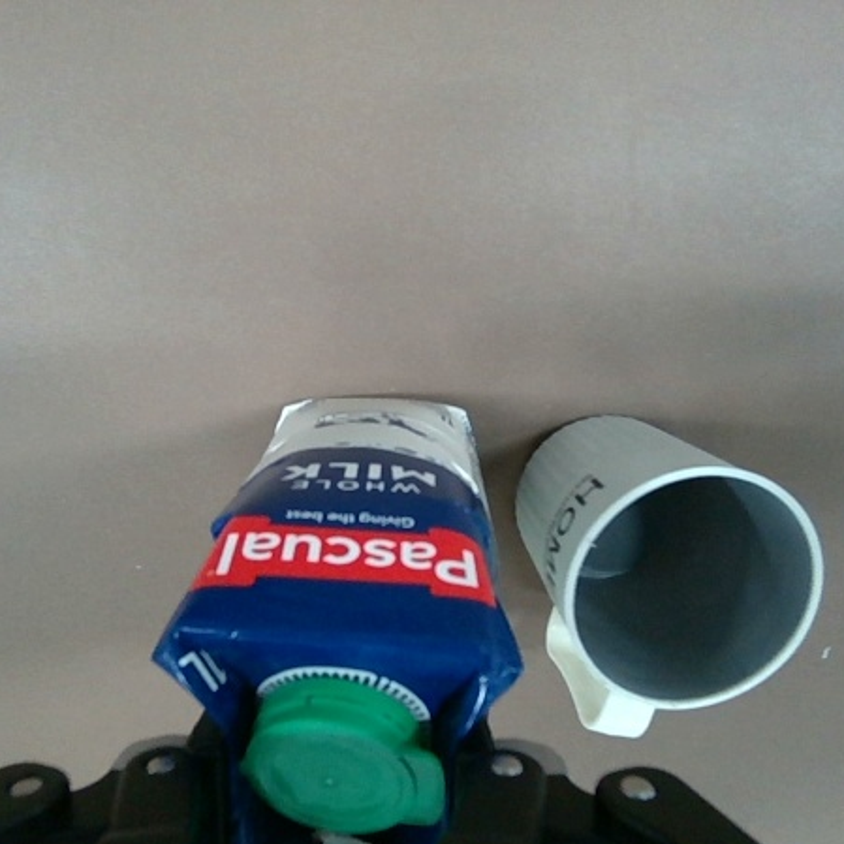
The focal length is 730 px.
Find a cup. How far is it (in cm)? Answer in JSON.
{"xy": [679, 562], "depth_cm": 29.9}
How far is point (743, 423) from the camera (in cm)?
31.1
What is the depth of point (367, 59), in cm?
27.1
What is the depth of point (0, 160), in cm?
27.6
